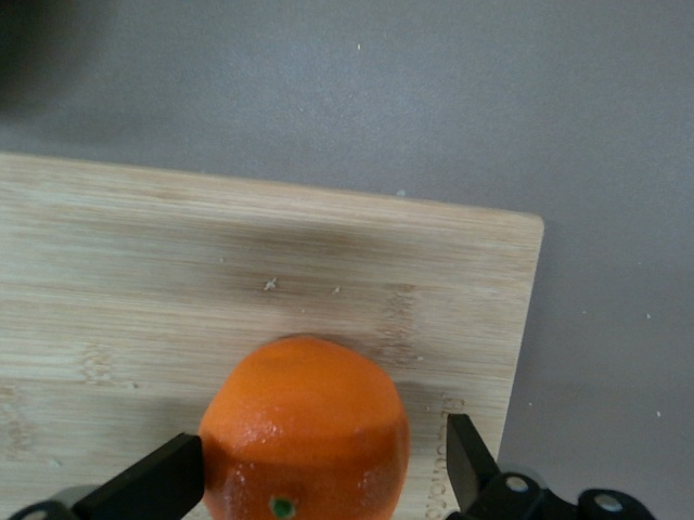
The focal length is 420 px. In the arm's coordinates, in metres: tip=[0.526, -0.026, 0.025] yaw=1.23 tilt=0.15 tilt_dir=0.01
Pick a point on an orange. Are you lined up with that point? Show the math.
Orange: at (305, 428)
Where the gripper would land: (324, 423)
Error right in the picture ≈ -0.006 m
Error up in the picture ≈ 0.019 m
Picture right, in the arm's axes = (cos(yaw), sin(yaw)) = (cos(1.23), sin(1.23)) = (0.334, 0.942)
Picture up, in the arm's axes = (-sin(yaw), cos(yaw)) = (-0.942, 0.334)
Move = error right × picture right + error up × picture up = -0.006 × (0.334, 0.942) + 0.019 × (-0.942, 0.334) = (-0.020, 0.001) m
Goal = tip + move = (0.526, -0.026) + (-0.020, 0.001) = (0.506, -0.025) m
Distance to move = √((-0.020)² + 0.001²) = 0.02002 m
Lined up (within 0.02 m)? 0.02002 ≥ 0.02, so no
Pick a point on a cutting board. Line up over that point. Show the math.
Cutting board: at (145, 276)
Where the gripper would land: (324, 423)
Error right in the picture ≈ -0.069 m
Error up in the picture ≈ 0.057 m
Picture right, in the arm's axes = (cos(yaw), sin(yaw)) = (cos(1.23), sin(1.23)) = (0.334, 0.942)
Picture up, in the arm's axes = (-sin(yaw), cos(yaw)) = (-0.942, 0.334)
Move = error right × picture right + error up × picture up = -0.069 × (0.334, 0.942) + 0.057 × (-0.942, 0.334) = (-0.077, -0.046) m
Goal = tip + move = (0.526, -0.026) + (-0.077, -0.046) = (0.449, -0.072) m
Distance to move = √((-0.077)² + (-0.046)²) = 0.090 m
Lined up before moving (within 0.02 m)? 0.090 ≥ 0.02, so no
